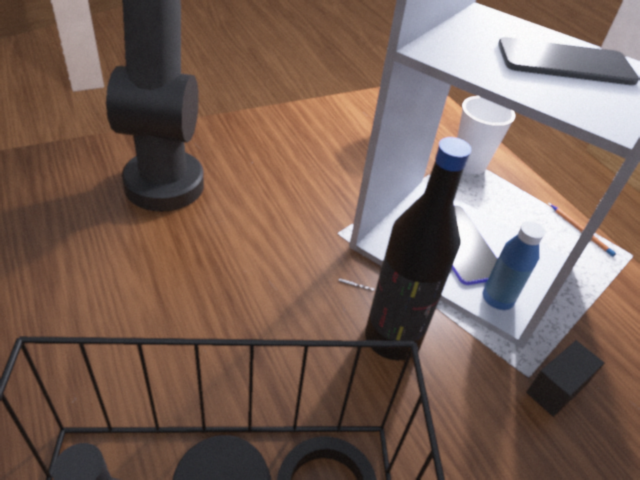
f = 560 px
[INFO] farther of the phone at pixel (567, 61) and the surface at (191, 149): The surface at (191, 149).
[INFO] the surface at (587, 206) distance from lens: 235 centimeters.
[INFO] distance to the surface at (492, 5) minus distance to the bottle at pixel (514, 267): 315 centimeters.
[INFO] the box at pixel (564, 377) depth: 65 centimeters.
[INFO] the surface at (470, 213) distance from viewpoint: 91 centimeters.
[INFO] distance from camera to the surface at (386, 167): 77 centimeters.
[INFO] depth to the surface at (420, 192): 93 centimeters.
[INFO] d(the bottle at pixel (514, 267), the phone at pixel (567, 61)): 25 centimeters.
